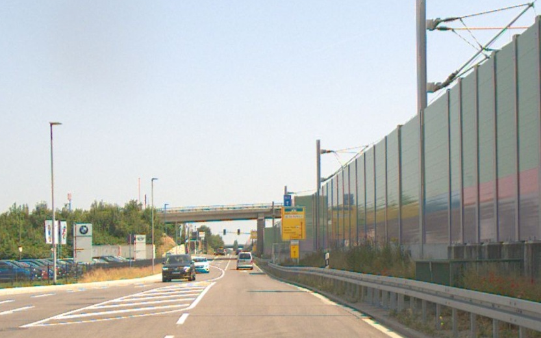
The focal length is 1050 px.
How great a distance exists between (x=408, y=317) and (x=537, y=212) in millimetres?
4021

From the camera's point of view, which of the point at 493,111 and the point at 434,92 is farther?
the point at 434,92

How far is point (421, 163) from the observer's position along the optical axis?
37411 mm

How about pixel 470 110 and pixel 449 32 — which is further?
pixel 449 32

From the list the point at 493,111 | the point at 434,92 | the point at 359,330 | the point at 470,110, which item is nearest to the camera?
the point at 359,330

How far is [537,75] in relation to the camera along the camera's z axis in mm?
22982

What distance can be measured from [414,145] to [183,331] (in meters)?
22.1

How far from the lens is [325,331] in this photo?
18.8 meters

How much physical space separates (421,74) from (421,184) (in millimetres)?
3778

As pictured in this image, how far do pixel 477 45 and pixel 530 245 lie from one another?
52.8ft

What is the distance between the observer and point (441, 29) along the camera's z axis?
1514 inches

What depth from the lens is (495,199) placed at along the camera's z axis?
26.7 meters

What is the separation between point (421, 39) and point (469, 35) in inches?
67.3

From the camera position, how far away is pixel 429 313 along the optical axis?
21.4m

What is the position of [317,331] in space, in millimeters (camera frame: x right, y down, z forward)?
(856, 2779, 18747)

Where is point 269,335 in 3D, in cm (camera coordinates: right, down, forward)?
(-1, 274, 1807)

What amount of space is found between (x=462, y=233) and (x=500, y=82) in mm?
5736

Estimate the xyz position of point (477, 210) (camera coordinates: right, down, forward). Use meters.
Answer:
(5.62, 1.09, 28.43)

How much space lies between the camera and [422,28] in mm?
37941

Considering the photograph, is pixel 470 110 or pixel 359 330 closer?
pixel 359 330

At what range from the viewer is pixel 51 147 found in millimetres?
55348

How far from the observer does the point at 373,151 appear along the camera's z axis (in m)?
50.1

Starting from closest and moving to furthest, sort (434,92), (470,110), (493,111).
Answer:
(493,111) → (470,110) → (434,92)
